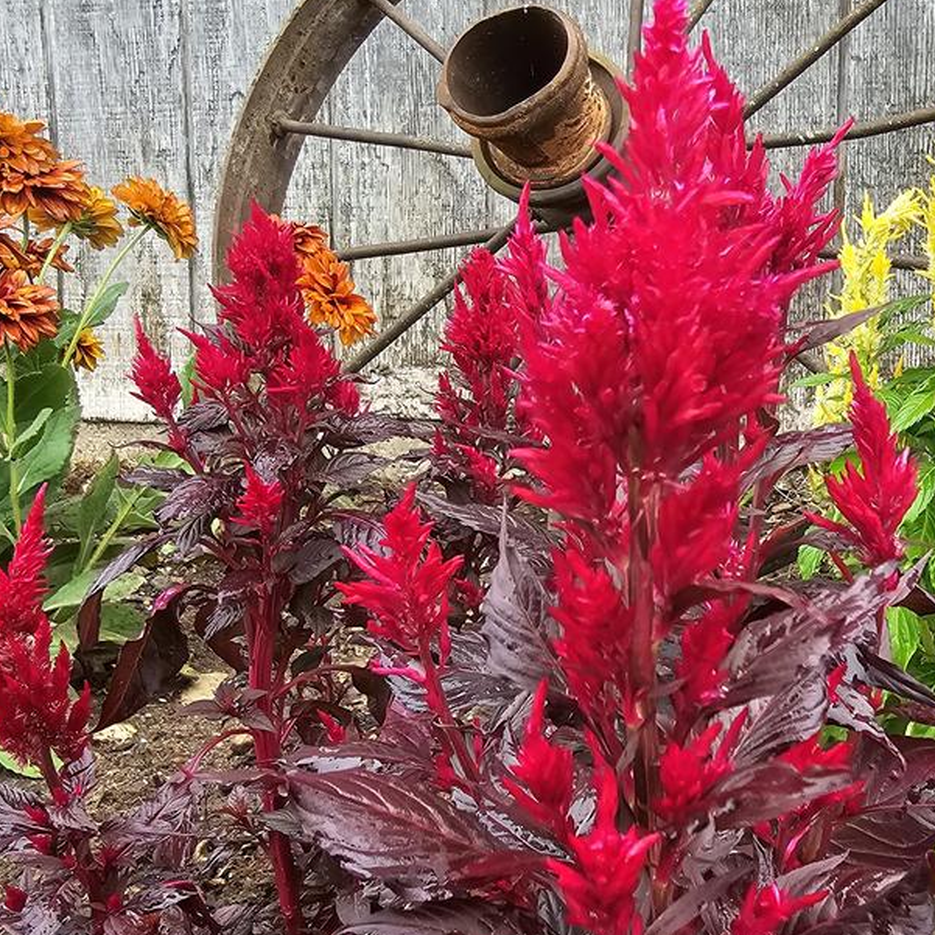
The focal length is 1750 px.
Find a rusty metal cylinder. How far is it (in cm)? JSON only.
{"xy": [528, 94], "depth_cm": 198.3}
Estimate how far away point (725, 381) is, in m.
0.717
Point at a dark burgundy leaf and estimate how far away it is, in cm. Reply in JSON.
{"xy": [402, 833], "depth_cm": 76.4}
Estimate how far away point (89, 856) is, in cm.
105.9
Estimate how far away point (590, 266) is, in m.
0.701
